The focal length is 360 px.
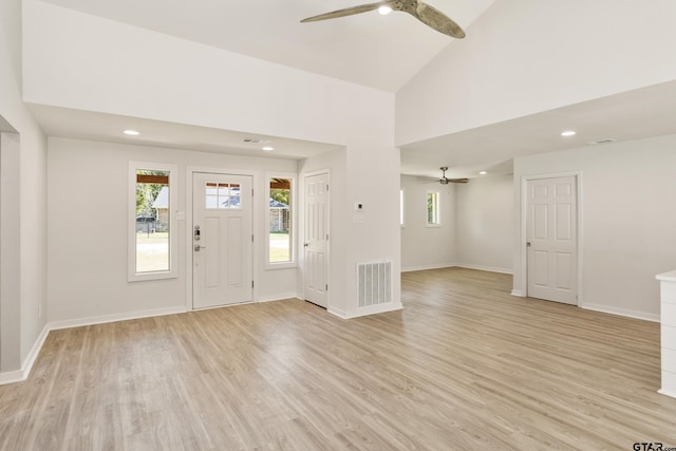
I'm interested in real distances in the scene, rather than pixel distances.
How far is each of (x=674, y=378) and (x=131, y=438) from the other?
3981 millimetres

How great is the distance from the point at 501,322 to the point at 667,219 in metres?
2.61

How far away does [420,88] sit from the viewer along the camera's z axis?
4.99 metres

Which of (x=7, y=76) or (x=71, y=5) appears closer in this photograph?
(x=7, y=76)

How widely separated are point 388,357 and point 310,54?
11.6 feet

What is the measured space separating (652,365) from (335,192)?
13.1ft

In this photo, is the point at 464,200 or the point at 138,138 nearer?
the point at 138,138

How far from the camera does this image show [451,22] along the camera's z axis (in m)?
2.79

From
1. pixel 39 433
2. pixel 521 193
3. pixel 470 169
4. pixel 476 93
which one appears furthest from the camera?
pixel 470 169

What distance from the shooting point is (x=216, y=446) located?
2234 mm

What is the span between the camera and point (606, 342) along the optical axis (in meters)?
4.05

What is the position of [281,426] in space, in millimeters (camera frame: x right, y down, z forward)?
(-383, 1359, 2449)

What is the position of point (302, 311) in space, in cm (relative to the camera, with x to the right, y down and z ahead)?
(-53, 129, 546)

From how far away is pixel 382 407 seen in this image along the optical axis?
2.68 metres

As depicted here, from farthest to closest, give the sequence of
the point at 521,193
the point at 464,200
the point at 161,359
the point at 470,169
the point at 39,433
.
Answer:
the point at 464,200
the point at 470,169
the point at 521,193
the point at 161,359
the point at 39,433

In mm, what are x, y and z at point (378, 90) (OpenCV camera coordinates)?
(594, -1975, 5281)

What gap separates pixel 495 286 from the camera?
7.38m

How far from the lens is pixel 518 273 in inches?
258

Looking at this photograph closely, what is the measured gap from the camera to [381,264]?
17.7 ft

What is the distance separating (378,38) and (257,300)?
4.26 meters

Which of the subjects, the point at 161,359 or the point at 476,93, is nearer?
the point at 161,359

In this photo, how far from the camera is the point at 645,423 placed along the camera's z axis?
96.7 inches

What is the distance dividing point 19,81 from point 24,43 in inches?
14.8
